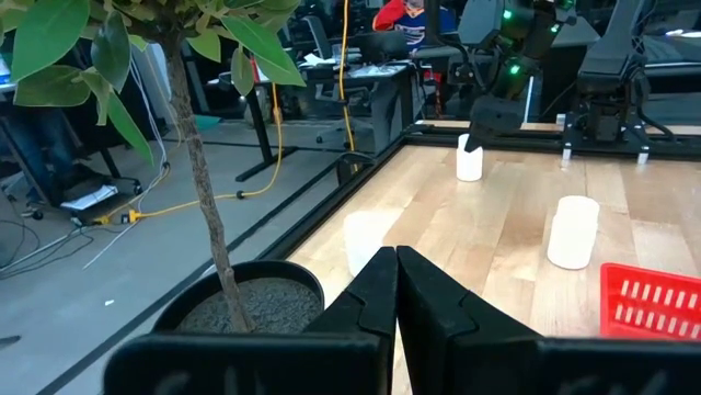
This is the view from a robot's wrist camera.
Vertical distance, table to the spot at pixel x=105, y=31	10.7in
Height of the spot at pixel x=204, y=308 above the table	3.3in
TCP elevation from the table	7.8in
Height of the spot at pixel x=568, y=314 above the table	0.0in
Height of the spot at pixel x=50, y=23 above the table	10.9in
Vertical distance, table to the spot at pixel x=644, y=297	1.3in
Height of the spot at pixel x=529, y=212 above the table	0.0in
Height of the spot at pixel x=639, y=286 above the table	1.6in
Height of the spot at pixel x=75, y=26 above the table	10.8in
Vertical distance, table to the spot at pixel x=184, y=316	3.4in
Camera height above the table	10.6in
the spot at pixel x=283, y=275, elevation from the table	3.4in
